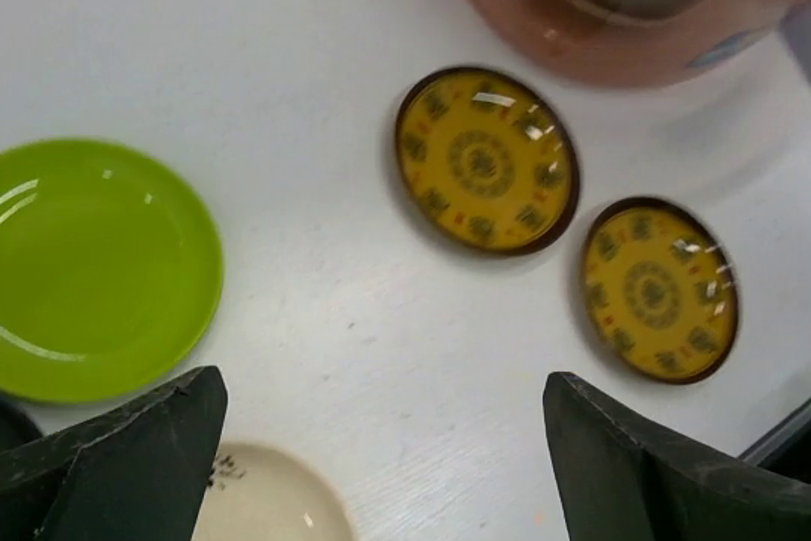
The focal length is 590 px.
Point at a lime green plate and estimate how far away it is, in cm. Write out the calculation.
Position in the image: (78, 263)
Endpoints: (78, 140), (78, 402)
Size in pixels = 402 − 140 = 262 px
Physical size ≈ 15.2 cm
Depth = focal length × physical size / size in pixels = 590 × 15.2 / 262 = 34.2 cm
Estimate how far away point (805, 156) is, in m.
0.565
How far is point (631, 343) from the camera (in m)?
0.443
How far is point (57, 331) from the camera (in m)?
0.320
